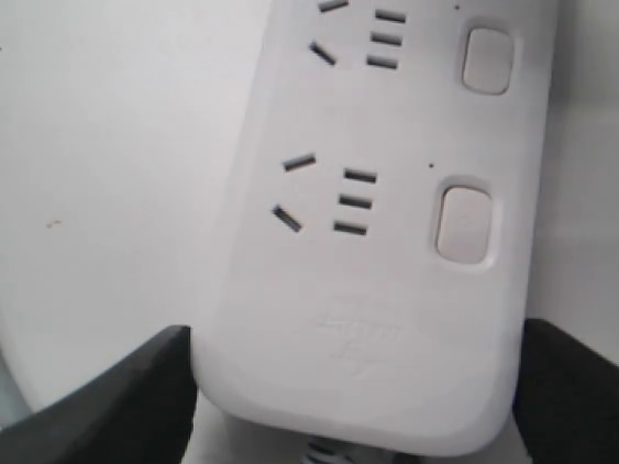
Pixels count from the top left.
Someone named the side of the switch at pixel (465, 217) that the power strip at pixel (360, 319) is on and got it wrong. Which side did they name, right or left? right
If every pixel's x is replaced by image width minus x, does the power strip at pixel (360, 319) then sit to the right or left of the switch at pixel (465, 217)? right
